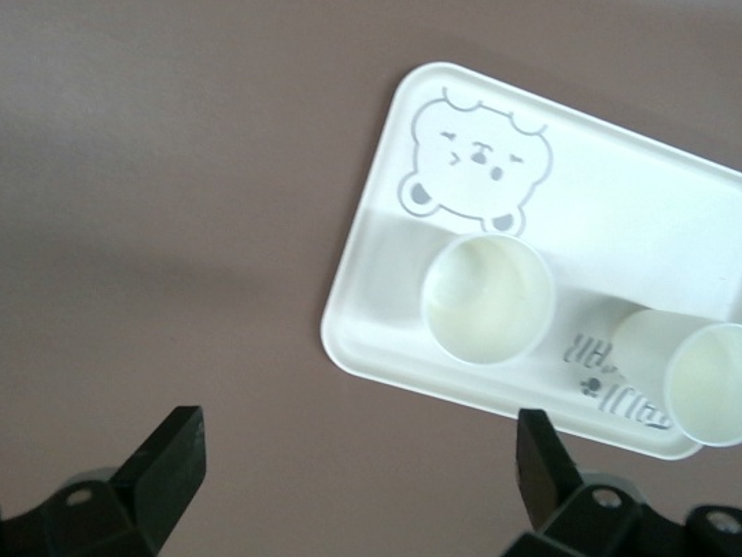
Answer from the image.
[request] Work out how much the end effector should move sideways and vertically to point at the tray @ x=641, y=224. (Unit: cm) A rough figure will do. Reply in plain English.
[reply] The end effector points straight at the tray @ x=641, y=224 after shifting 19cm to the right and 5cm up.
[request] To center the gripper on the cup @ x=713, y=373, go left or right? Reply in plain English.
[reply] Relative to my fingers, the cup @ x=713, y=373 is on my right.
[request] How far ahead of the fingertips, in the direction they point, is the tray @ x=641, y=224 in cm? A rough figure will do. Reply in plain English.
[reply] Projected onto the approach axis, the distance from the fingertips to the tray @ x=641, y=224 comes to 23cm.
[request] Tell me the along-axis distance from the gripper's tips to the cup @ x=713, y=373. (Unit: cm) A rough figure will do. Reply in plain English.
[reply] The gripper's remaining advance to be level with the cup @ x=713, y=373 is 19cm.
